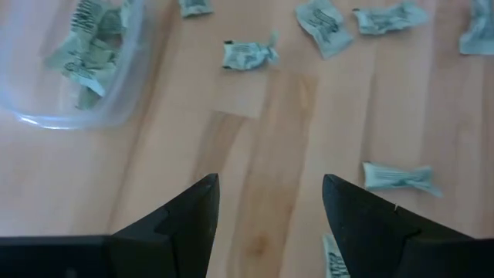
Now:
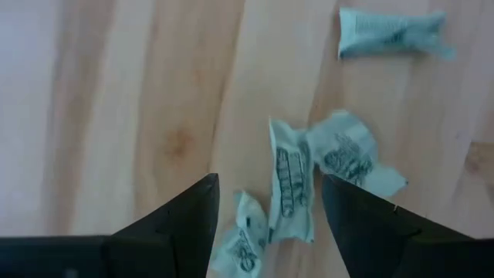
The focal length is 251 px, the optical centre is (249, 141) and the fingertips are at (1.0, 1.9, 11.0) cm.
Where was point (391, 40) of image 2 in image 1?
[399, 184]
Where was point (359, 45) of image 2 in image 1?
[378, 186]
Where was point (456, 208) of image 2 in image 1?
out of view
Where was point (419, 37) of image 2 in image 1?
[417, 183]
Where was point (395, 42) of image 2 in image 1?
[402, 185]
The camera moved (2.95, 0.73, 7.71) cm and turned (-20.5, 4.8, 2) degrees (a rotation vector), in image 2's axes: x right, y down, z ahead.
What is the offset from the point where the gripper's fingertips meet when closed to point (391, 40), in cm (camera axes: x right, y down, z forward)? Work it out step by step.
Same point in image 1: (399, 184)
Lens distortion: small
Corrected for the turn = (399, 184) rotated by (20.5, -4.8, -2) degrees = (372, 89)
Disparity in y = 89 − 40 = 49 px
Pixels from centre = 89 − 141 = -52 px
Depth = (focal length × move down − pixels from centre × move ahead) ÷ disparity = (251 × 0.73 − (-52) × 7.71) ÷ 49 = (183.23 − (-400.92)) ÷ 49 = 584.15 ÷ 49 = 11.9 cm
Right of the camera ≈ 6.9 cm
Down from the camera ≈ -4.8 cm
Offset = (right, down, depth) − fingertips = (6.9, -4.8, 11.9) − (1.0, 1.9, 11.0) = (5.9, -6.7, 0.9) cm
If I closed now, would that point be between the fingertips? no
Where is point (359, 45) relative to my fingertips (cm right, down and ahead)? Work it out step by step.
Same point in image 1: (378, 186)
Lens distortion: small
Corrected for the turn = (378, 186) rotated by (20.5, -4.8, -2) degrees = (353, 91)
Disparity in y = 91 − 45 = 46 px
Pixels from centre = 91 − 141 = -50 px
Depth = (focal length × move down − pixels from centre × move ahead) ÷ disparity = (251 × 0.73 − (-50) × 7.71) ÷ 46 = (183.23 − (-385.5)) ÷ 46 = 568.73 ÷ 46 = 12.4 cm
Right of the camera = (x − centre x) × depth ÷ focal length = (359 − 249) × 12.4 ÷ 251 = 5.4 cm
Down from the camera = (y − centre y) × depth ÷ focal length = (45 − 141) × 12.4 ÷ 251 = -4.7 cm
Offset = (right, down, depth) − fingertips = (5.4, -4.7, 12.4) − (1.0, 1.9, 11.0) = (4.4, -6.6, 1.4) cm
If I closed now, would that point be between the fingertips? no
